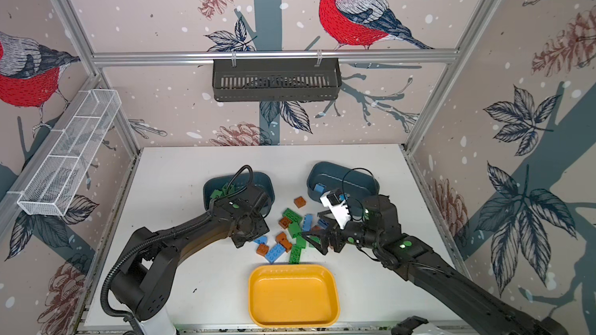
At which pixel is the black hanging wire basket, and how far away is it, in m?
(256, 80), 1.100 m
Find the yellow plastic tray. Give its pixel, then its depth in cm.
(281, 295), 84.5 cm
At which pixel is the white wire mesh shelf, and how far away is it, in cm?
(54, 183), 73.1 cm
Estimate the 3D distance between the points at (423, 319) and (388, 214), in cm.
28.0
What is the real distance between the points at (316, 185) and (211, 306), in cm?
54.5
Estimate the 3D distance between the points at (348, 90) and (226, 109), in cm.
48.1
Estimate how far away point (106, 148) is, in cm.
109.7
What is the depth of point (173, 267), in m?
0.475
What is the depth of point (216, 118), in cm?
118.1
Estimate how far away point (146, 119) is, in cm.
119.0
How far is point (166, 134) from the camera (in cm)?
125.1
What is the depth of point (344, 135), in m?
1.257
